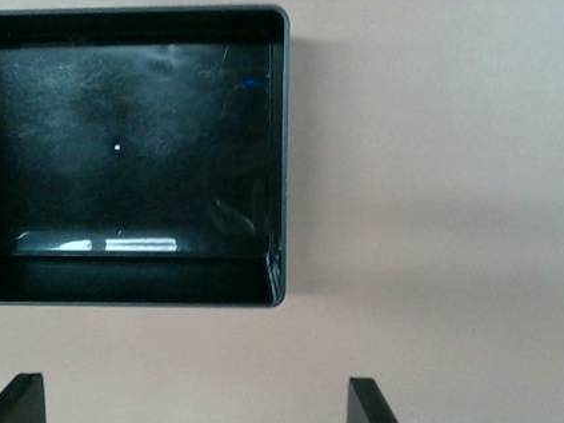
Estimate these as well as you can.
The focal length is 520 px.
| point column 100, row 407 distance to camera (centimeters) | 56 |
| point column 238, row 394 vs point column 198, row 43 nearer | point column 198, row 43 |
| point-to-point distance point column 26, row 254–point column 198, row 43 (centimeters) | 27 |
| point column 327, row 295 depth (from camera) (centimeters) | 54 |
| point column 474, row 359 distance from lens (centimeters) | 57 |
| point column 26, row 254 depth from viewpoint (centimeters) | 50 |
